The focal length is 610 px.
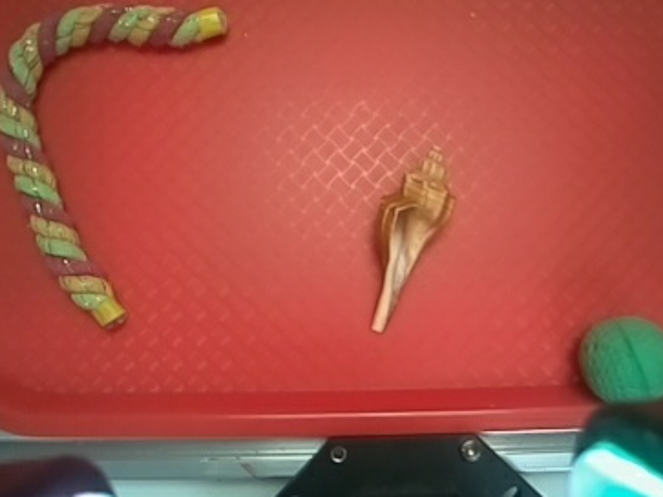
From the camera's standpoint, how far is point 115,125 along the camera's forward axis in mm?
310

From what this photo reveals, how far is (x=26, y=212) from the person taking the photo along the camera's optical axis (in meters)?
0.304

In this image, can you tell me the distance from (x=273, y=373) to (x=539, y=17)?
8.92 inches

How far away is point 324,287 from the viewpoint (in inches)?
11.69

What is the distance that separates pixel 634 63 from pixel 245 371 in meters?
0.253

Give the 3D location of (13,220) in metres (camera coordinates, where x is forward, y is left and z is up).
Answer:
(0.305, 0.160, 0.015)

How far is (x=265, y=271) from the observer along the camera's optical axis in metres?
0.299

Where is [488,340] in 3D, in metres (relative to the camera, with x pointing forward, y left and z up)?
(0.291, -0.077, -0.045)

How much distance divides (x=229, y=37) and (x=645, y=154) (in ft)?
0.724

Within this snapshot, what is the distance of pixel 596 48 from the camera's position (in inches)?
12.05

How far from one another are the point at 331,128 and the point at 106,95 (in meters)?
0.116

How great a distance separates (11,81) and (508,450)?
12.22 inches

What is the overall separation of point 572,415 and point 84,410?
0.228 meters

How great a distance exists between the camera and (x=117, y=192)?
0.305 meters

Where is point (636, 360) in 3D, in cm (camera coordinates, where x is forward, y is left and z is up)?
(25.6, -13.5, -4.9)

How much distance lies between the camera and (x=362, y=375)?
11.45 inches

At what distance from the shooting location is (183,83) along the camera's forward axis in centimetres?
31.1

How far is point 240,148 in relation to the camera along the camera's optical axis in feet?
1.005
